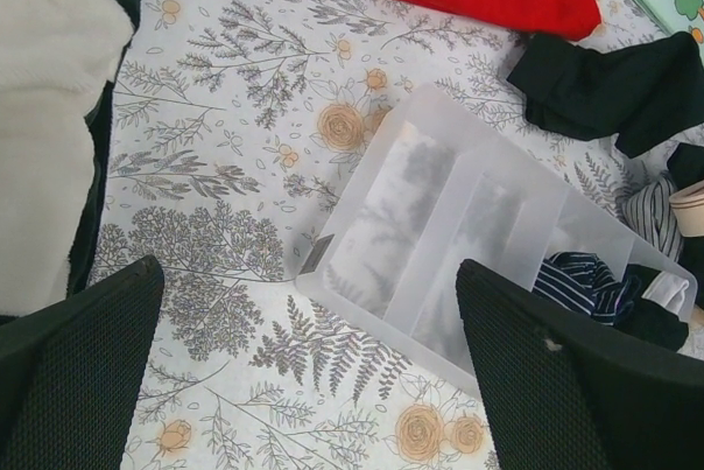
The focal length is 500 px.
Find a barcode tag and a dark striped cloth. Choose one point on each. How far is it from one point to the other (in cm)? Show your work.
Barcode tag: at (321, 246), depth ≈ 36.2 cm
Dark striped cloth: at (578, 283), depth ≈ 37.0 cm
Difference across the image ≈ 19.4 cm
Depth difference = 37.0 - 36.2 = 0.8 cm
Distance = √(difference across the image² + depth difference²) = √(19.4² + 0.8²) = 19.4 cm
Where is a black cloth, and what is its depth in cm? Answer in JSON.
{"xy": [636, 92], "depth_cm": 43.7}
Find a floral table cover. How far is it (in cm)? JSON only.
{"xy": [276, 57], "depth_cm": 39.1}
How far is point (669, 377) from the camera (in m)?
0.064
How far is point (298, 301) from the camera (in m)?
0.357
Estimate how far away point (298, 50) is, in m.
0.399
